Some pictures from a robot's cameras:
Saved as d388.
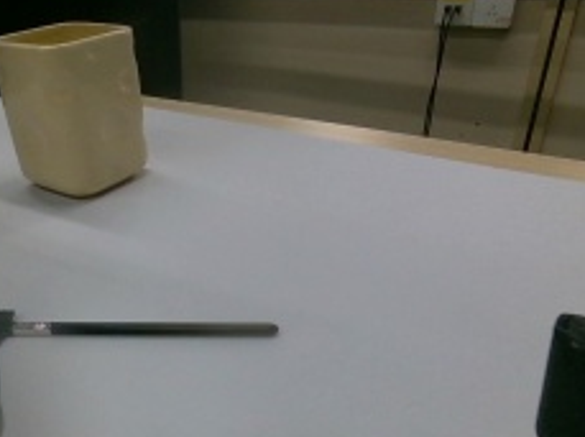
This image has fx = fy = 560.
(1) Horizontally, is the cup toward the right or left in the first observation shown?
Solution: left
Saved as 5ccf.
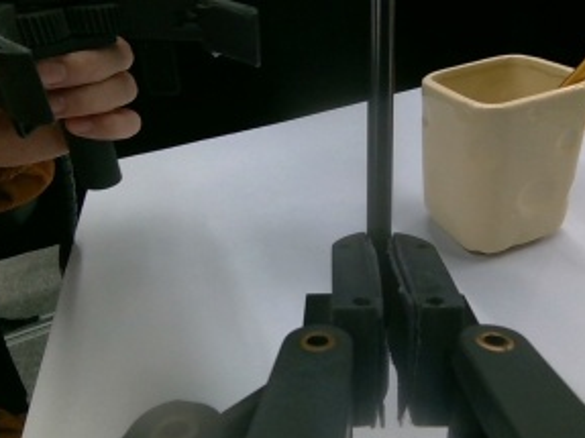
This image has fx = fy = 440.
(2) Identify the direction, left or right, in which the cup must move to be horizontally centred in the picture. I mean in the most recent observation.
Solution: left
